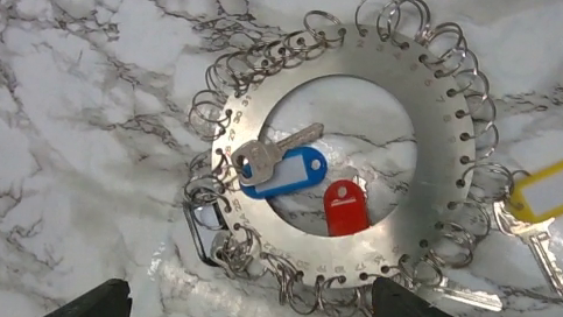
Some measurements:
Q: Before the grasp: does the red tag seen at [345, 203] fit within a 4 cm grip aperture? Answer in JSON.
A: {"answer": true}
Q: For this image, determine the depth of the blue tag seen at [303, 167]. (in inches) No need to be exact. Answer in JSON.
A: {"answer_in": 10}
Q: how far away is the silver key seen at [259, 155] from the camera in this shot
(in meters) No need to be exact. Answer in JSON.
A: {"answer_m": 0.26}
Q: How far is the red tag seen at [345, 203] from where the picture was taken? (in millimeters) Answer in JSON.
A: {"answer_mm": 243}
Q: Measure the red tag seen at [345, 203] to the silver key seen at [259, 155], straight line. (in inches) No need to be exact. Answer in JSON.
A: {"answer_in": 2}
